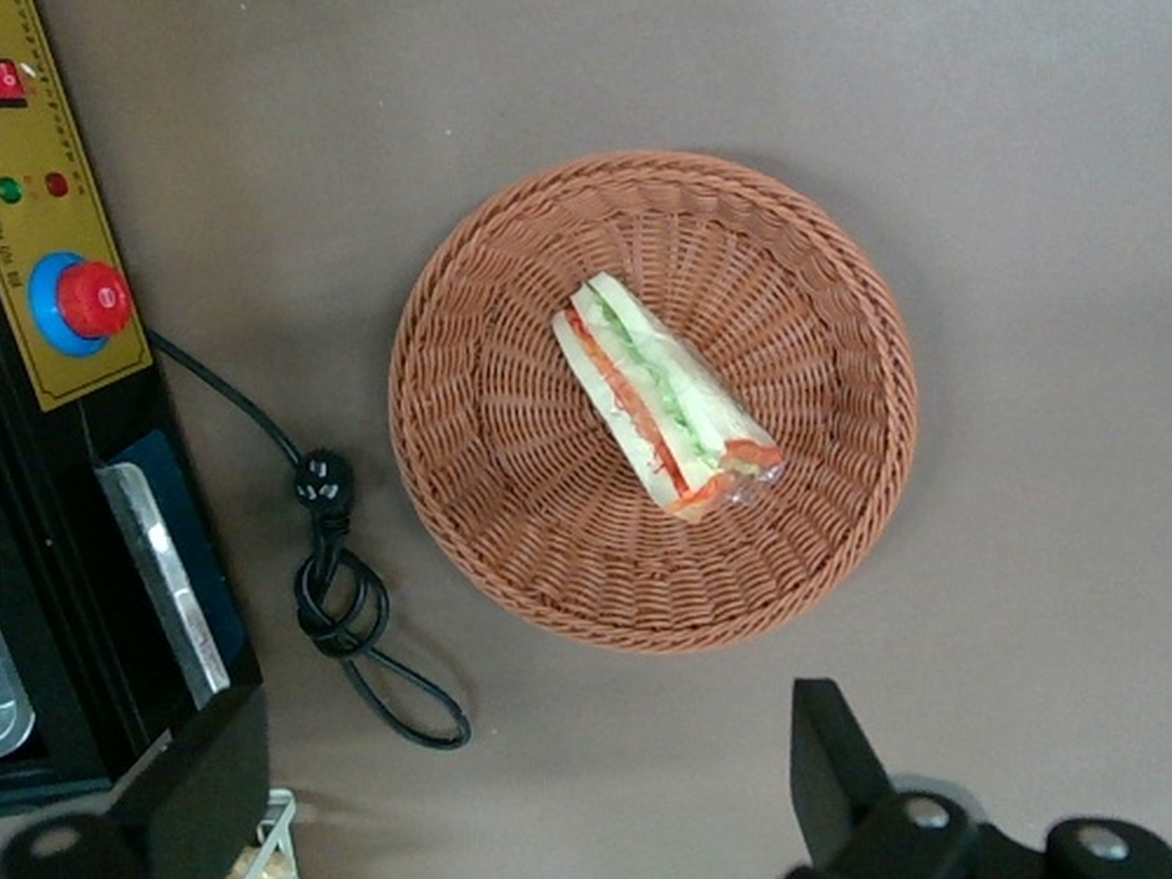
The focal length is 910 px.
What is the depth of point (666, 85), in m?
0.516
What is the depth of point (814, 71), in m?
0.509
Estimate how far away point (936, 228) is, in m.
0.526
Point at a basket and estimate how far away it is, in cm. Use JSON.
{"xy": [526, 491], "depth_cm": 56.6}
